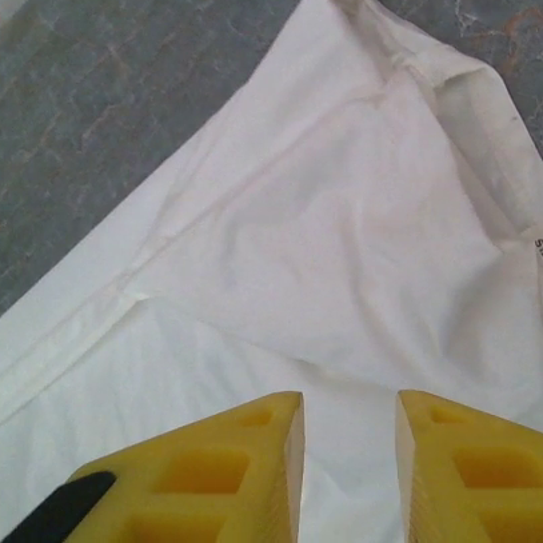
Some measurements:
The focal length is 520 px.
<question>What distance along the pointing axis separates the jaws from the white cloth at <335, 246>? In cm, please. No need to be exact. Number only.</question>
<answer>12</answer>
